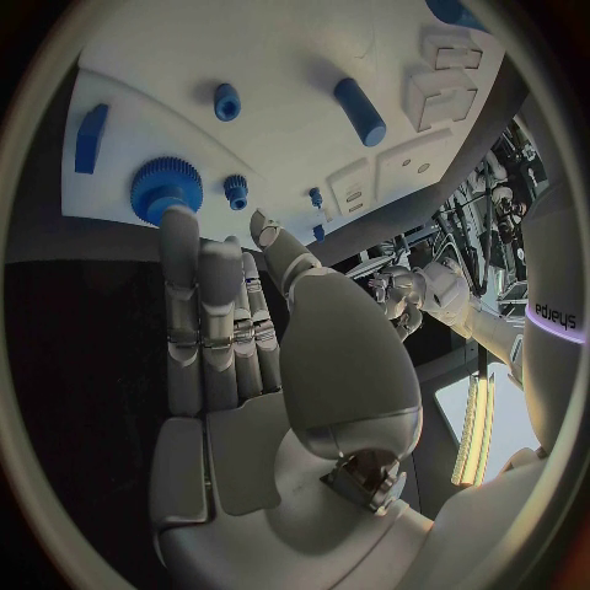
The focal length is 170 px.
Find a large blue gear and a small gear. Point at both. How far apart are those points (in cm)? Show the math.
Large blue gear: at (167, 186), depth ≈ 9.3 cm
Small gear: at (236, 188), depth ≈ 12.9 cm
Gap across the image ≈ 4.5 cm
Depth gap = 12.9 − 9.3 = 3.6 cm
Distance = √(gap across the image² + depth gap²) = √(4.5² + 3.6²) = 5.8 cm
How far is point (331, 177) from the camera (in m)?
0.176
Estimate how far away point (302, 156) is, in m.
0.132
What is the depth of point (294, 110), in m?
0.086
